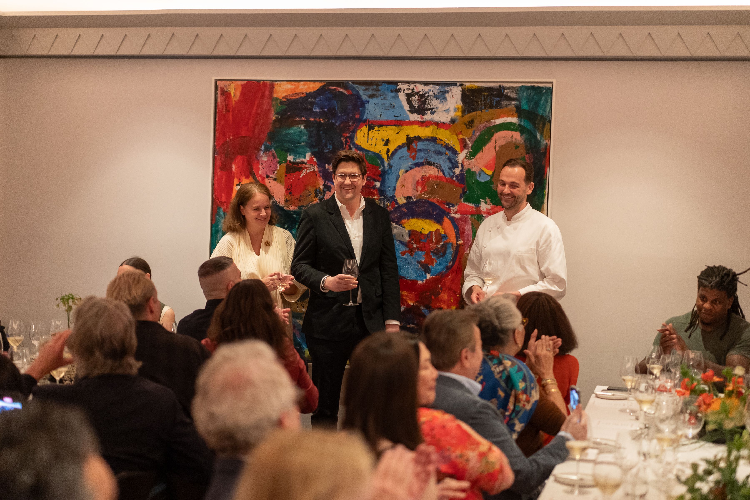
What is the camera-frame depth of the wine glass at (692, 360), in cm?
302.5
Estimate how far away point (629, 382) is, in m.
2.96
